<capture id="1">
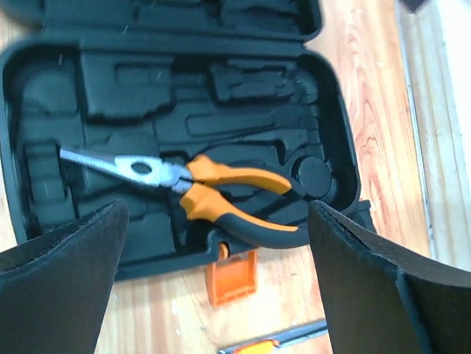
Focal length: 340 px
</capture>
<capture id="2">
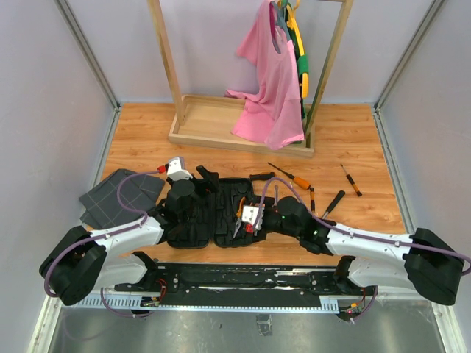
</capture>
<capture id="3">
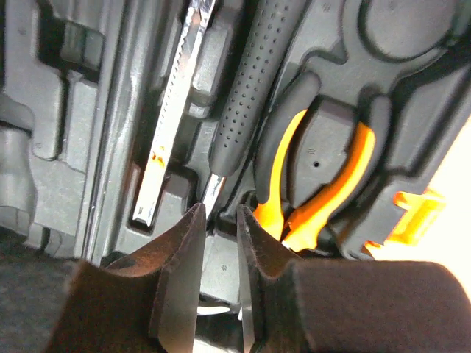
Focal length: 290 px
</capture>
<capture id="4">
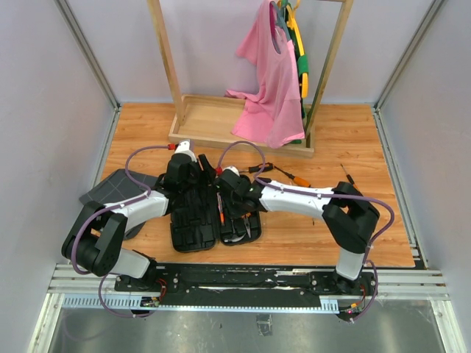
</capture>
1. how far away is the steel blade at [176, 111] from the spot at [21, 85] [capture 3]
0.083 m.
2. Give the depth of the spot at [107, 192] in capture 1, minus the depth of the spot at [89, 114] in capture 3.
0.057 m.
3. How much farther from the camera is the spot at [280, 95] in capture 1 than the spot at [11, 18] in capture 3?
0.149 m.
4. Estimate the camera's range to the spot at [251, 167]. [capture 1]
0.242 m.
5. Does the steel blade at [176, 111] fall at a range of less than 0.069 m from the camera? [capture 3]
Nope.
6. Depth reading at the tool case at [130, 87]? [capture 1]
0.215 m.
